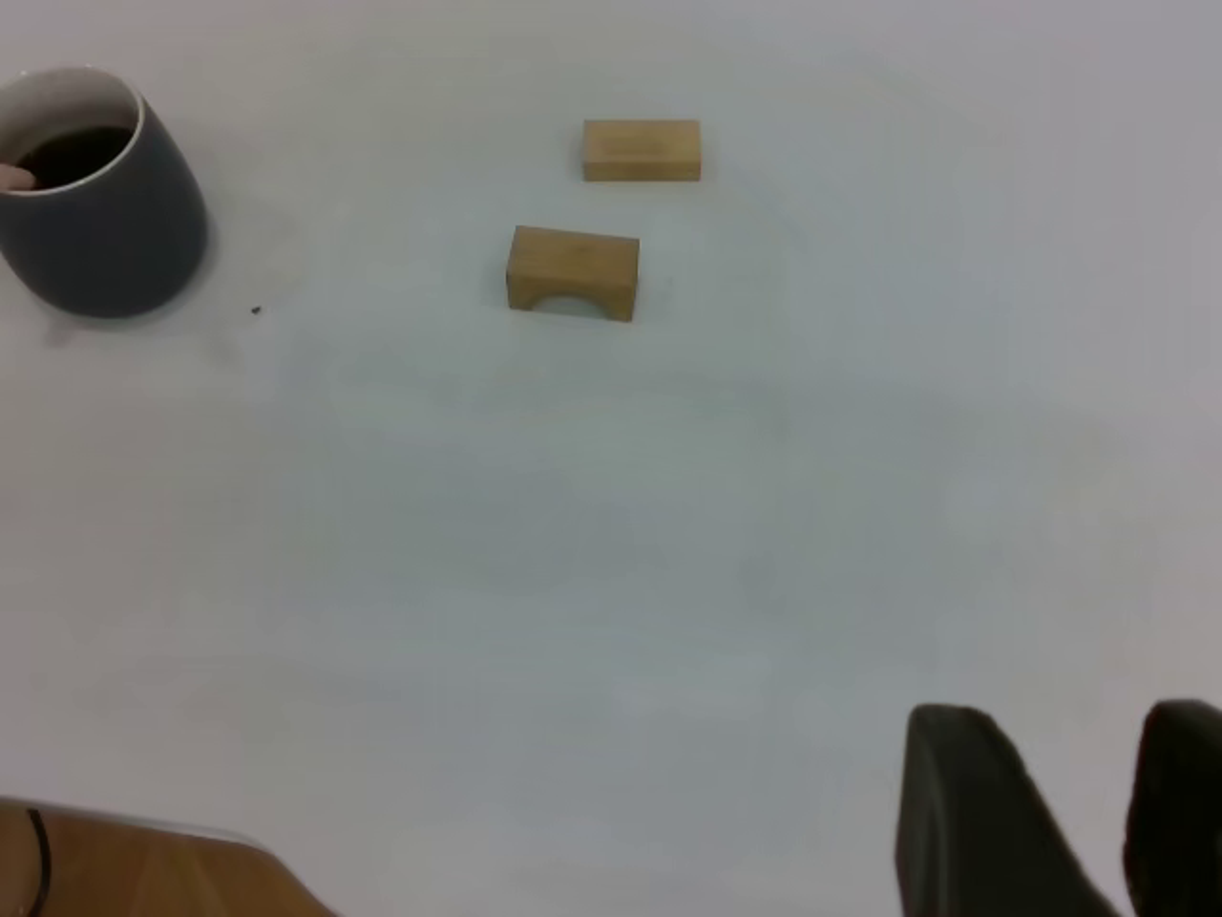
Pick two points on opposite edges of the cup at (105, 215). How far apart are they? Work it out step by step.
Physical size ≈ 11.1 cm
Edge pixels: (105, 73), (105, 318)
Size in pixels = 318 - 73 = 245 px
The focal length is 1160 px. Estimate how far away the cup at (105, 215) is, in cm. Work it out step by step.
Distance = focal length · physical size / size in pixels = 1160 · 11.1 / 245 = 52.6 cm
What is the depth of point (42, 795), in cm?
45.6
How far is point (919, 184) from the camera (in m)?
0.613
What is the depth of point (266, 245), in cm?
58.7
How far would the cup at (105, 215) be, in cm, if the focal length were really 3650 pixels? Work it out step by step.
Distance = focal length · physical size / size in pixels = 3650 · 11.1 / 245 = 165.4 cm
